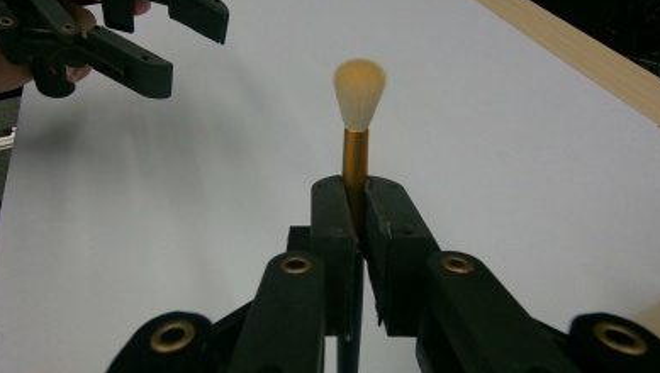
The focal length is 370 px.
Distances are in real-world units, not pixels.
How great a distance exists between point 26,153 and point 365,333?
11.31 inches

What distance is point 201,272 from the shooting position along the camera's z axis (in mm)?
221

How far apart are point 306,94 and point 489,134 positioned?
15.8 cm

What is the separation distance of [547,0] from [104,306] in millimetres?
1677

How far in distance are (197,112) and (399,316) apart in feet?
0.92

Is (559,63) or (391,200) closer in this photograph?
(391,200)

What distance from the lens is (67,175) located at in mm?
266

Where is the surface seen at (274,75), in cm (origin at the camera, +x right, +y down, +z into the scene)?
(-5.3, -10.5, 34.6)

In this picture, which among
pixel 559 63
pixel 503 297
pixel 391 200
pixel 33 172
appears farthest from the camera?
pixel 559 63

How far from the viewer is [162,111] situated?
312 millimetres

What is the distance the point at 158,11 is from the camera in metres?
0.42

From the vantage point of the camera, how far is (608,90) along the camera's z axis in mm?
339

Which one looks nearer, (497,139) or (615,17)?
(497,139)

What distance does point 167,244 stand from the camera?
0.23 metres

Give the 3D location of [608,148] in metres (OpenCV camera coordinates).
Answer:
(0.218, -0.030, 0.292)

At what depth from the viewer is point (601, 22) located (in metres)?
1.31

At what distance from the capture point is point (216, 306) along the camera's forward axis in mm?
208

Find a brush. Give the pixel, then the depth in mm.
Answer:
(357, 109), 81 mm
